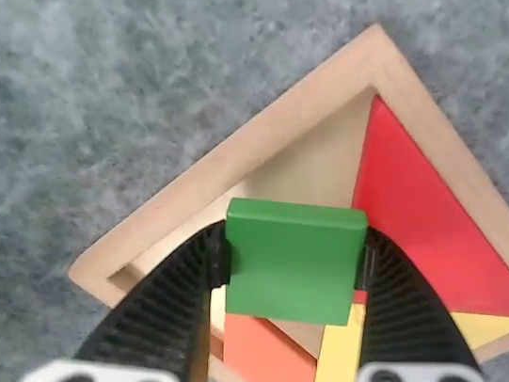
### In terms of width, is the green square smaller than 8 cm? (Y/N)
Y

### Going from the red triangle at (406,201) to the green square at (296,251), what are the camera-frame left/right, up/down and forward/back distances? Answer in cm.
left: 3.2, down: 1.3, back: 0.8

